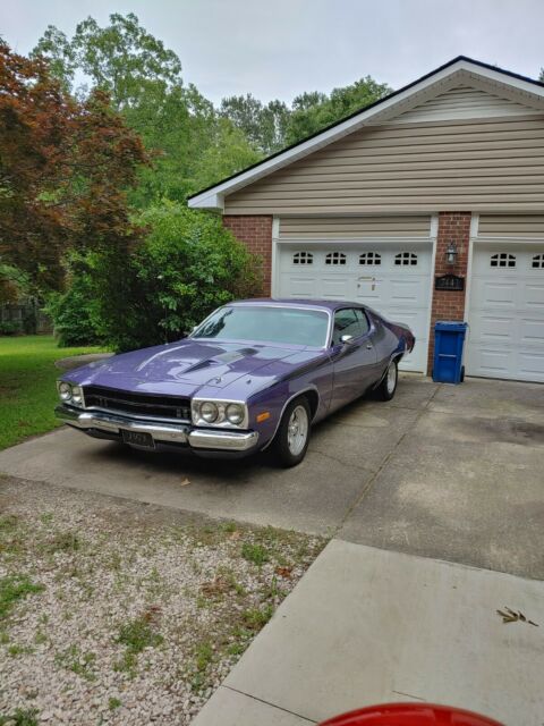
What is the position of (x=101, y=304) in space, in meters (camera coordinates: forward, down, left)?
(9.26, -1.00, 2.93)

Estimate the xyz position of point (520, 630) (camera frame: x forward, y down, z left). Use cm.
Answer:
(253, 125, -117)

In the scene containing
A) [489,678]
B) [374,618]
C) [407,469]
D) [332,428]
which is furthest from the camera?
[332,428]

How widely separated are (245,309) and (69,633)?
412cm

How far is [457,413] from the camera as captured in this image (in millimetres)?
6848

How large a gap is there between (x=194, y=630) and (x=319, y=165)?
8.78 m

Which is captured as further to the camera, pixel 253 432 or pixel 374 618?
pixel 253 432

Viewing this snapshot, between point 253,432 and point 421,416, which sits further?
point 421,416

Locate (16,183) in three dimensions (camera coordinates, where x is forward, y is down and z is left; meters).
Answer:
(6.66, -2.22, 3.16)

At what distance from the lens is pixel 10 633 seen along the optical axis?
255 cm

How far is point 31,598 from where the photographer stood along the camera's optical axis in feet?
9.28

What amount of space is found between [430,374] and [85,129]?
6674 millimetres

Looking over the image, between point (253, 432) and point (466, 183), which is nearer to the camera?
point (253, 432)

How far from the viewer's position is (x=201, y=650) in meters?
2.43

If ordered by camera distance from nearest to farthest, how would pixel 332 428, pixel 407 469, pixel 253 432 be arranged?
1. pixel 253 432
2. pixel 407 469
3. pixel 332 428

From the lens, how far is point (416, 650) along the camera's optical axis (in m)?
2.38

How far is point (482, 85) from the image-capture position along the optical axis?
28.2ft

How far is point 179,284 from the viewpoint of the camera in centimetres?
870

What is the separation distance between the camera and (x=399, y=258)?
9.73 metres

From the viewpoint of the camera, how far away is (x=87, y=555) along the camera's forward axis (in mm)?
3246

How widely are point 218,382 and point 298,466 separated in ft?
3.79

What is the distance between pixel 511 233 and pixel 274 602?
791cm

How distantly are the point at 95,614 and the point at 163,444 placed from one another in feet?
5.35
